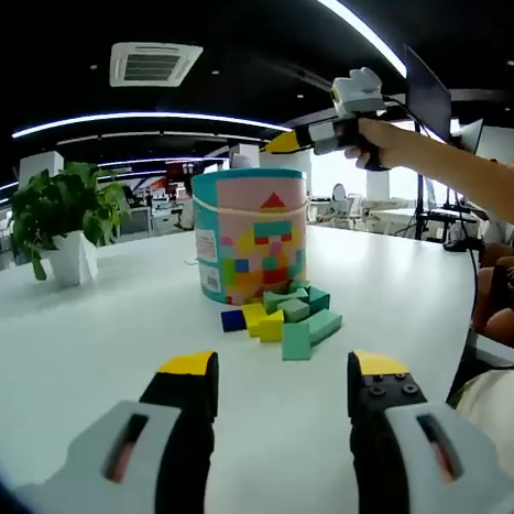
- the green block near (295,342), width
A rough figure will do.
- 29 mm
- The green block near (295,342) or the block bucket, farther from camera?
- the block bucket
